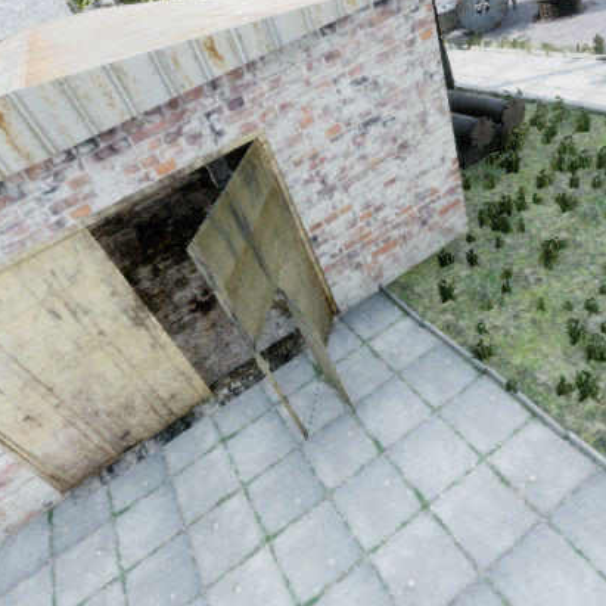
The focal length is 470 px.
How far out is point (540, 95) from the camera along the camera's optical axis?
1341 cm

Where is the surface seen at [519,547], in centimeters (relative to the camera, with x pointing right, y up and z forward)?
(256, -286, 554)

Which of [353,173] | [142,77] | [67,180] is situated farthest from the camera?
[353,173]

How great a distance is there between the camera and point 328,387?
8.31 m

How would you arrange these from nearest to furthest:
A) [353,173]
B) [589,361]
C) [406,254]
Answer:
[589,361]
[353,173]
[406,254]

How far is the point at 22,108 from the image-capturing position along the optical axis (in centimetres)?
548

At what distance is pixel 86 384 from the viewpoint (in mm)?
7769

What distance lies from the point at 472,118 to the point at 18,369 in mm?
10552

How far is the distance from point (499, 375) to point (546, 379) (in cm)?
67

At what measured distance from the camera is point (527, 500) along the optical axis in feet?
19.2

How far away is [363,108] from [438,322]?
13.0 ft

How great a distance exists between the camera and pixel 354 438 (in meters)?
7.39

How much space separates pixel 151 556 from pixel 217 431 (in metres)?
2.03

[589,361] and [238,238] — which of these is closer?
[238,238]

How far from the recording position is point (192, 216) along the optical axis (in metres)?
15.2

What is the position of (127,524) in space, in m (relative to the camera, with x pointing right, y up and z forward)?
(-2.69, -3.42, 7.80)

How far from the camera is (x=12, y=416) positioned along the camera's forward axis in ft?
24.6

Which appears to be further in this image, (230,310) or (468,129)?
(468,129)

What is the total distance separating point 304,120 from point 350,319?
3914 millimetres

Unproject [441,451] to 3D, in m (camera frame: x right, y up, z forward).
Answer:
(1.99, -2.10, 6.71)

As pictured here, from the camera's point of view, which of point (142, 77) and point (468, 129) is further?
point (468, 129)

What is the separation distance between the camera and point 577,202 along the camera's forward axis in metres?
9.23

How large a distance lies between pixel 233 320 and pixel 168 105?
305cm
